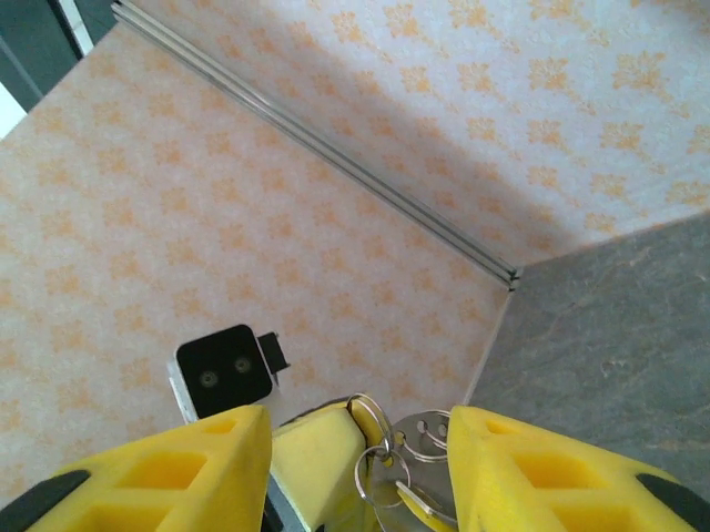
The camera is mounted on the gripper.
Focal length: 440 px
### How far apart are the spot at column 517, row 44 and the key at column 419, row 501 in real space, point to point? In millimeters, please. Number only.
529

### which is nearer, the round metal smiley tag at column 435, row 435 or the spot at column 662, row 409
round metal smiley tag at column 435, row 435

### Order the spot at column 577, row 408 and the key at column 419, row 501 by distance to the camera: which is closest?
key at column 419, row 501

